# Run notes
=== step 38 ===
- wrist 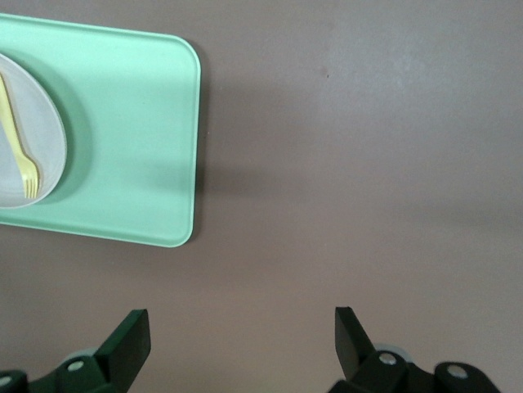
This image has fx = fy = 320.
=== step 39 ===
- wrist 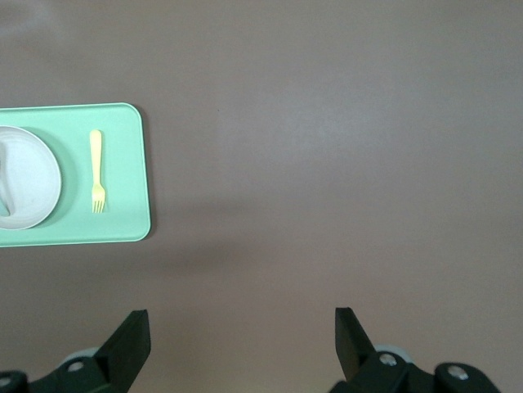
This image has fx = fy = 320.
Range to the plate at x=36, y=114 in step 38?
39.3 cm.
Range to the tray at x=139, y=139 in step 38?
39.7 cm.
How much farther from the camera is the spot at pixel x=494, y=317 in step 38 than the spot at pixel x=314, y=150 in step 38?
6.3 cm.
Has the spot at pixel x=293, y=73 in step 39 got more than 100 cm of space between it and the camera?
No.
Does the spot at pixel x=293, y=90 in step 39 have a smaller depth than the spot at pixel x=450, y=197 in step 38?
No.
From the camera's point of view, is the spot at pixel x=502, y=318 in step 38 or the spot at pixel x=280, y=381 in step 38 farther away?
The spot at pixel x=280, y=381 in step 38.
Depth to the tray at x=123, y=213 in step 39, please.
62.0 cm.
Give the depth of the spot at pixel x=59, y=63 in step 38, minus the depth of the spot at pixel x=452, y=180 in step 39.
-24.1 cm.
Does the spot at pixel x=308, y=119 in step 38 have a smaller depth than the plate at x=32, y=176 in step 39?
Yes.
